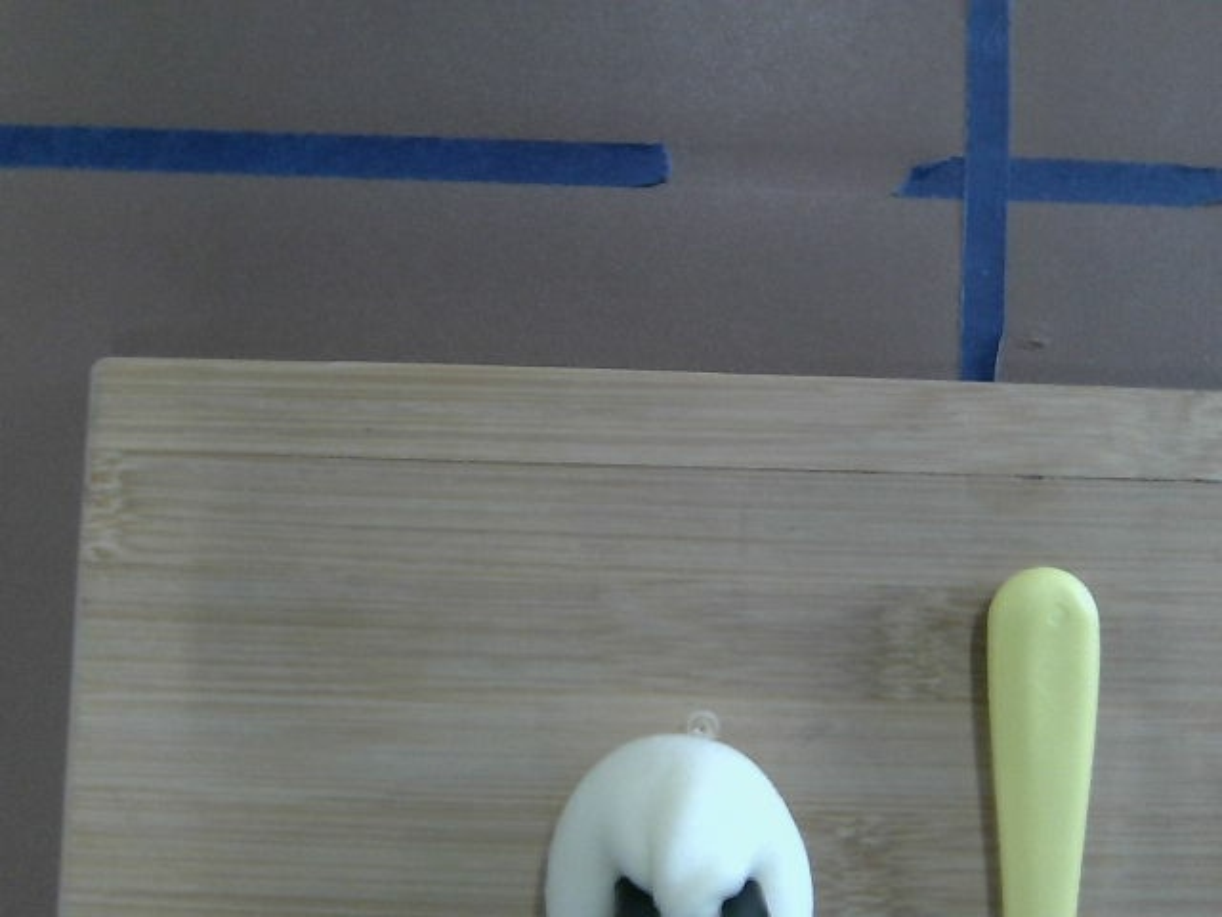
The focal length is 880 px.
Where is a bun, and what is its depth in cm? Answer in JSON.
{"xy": [678, 824], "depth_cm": 15.1}
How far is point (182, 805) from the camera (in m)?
0.175
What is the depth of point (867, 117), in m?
0.199
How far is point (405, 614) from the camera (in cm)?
17.7
